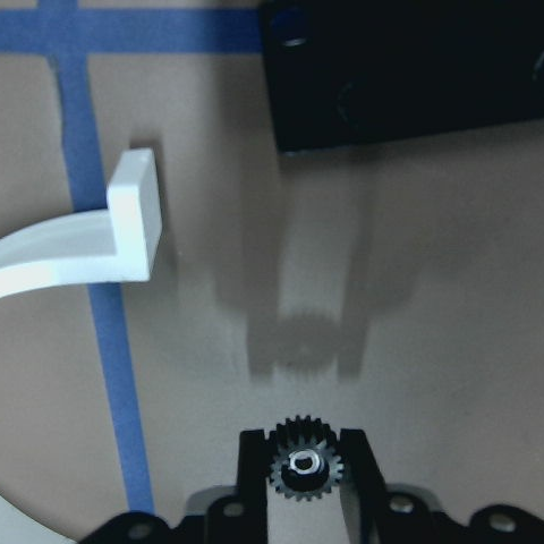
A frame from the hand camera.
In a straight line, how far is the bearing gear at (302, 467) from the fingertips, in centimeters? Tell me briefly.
The gap from the gripper tips to the bearing gear at (302, 467) is around 0.5 centimeters.

